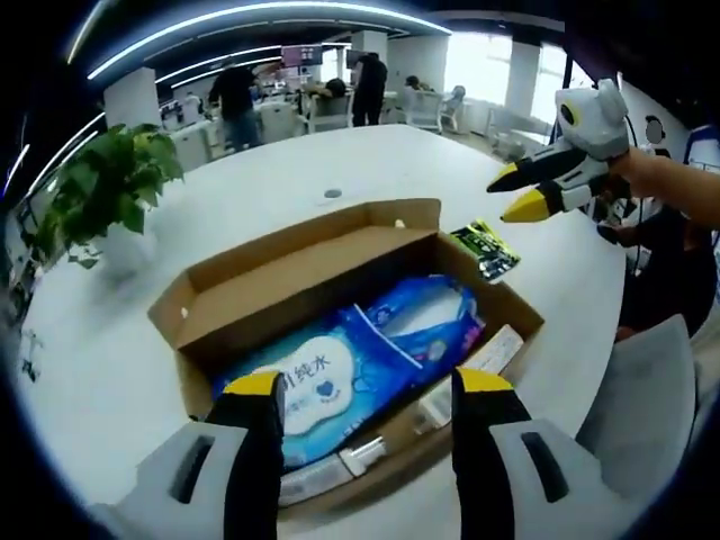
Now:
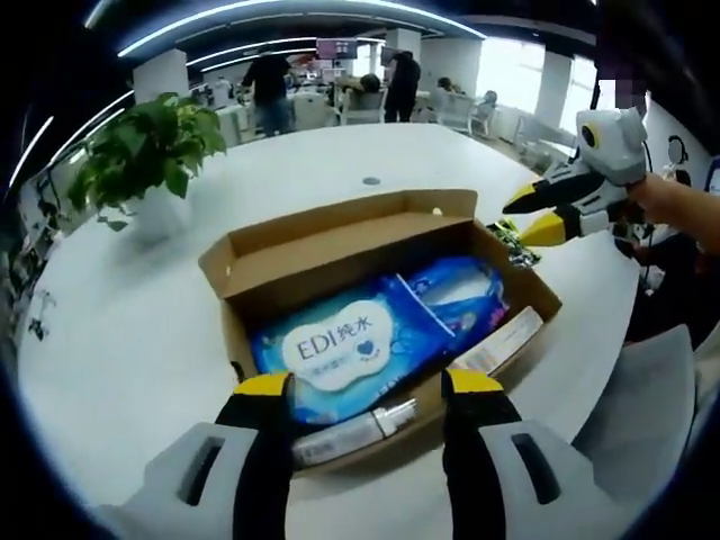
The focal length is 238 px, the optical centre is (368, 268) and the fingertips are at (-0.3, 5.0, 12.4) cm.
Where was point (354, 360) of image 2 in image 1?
[315, 402]
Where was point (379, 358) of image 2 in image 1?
[340, 399]
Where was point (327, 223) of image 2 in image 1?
[286, 247]
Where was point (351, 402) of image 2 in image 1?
[317, 444]
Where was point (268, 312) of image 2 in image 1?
[226, 353]
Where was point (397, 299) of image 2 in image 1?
[356, 332]
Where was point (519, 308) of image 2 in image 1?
[495, 328]
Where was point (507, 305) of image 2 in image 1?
[483, 322]
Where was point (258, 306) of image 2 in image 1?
[214, 350]
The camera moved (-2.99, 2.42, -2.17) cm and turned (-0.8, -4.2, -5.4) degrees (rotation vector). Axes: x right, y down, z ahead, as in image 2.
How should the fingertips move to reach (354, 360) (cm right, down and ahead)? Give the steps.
Match in image 1: (315, 402)
Lens distortion: too large to triangulate
Depth ≈ 20.1 cm
Right of the camera ≈ -1.3 cm
Down from the camera ≈ 8.2 cm
From the fingertips = (right, down, depth) - fingertips = (-1.3, 8.2, 20.1) - (-0.3, 5.0, 12.4) = (-1.0, 3.2, 7.7) cm
Between the fingers? no
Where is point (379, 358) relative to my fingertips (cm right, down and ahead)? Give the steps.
Match in image 1: (340, 399)
Lens distortion: too large to triangulate
Depth ≈ 20.4 cm
Right of the camera ≈ 1.0 cm
Down from the camera ≈ 8.1 cm
From the fingertips = (right, down, depth) - fingertips = (1.0, 8.1, 20.4) - (-0.3, 5.0, 12.4) = (1.3, 3.1, 8.0) cm
Between the fingers? no
